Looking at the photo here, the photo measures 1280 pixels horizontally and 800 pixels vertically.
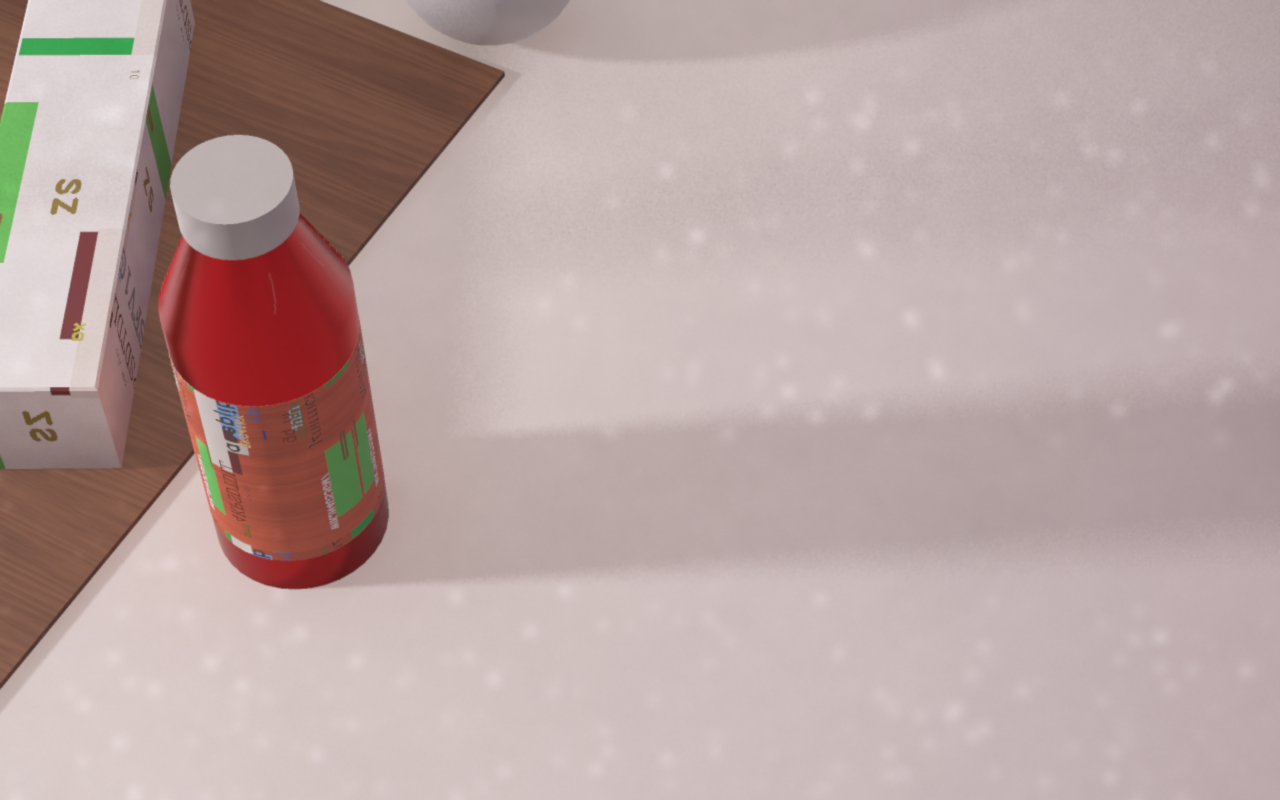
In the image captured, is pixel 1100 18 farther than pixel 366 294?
Yes

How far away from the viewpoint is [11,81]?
0.735m

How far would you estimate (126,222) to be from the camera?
0.699 metres

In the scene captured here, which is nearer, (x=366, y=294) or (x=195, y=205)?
(x=195, y=205)

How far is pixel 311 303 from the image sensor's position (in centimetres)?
58.6

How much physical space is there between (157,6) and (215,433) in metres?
0.204

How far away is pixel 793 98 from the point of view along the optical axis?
0.787 meters

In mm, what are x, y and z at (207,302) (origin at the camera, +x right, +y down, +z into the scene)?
(-108, -24, 579)

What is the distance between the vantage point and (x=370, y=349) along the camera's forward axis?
2.363ft

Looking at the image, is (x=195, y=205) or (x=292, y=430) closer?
(x=195, y=205)

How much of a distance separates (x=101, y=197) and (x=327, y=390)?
0.142 metres

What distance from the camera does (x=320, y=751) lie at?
0.633 meters

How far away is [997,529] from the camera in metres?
0.677

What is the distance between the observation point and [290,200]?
0.567 metres

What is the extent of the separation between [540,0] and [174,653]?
25.2 centimetres

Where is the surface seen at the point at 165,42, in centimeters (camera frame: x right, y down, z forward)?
(-15.5, -11.7, 75.7)

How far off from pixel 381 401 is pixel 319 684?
10.1 cm
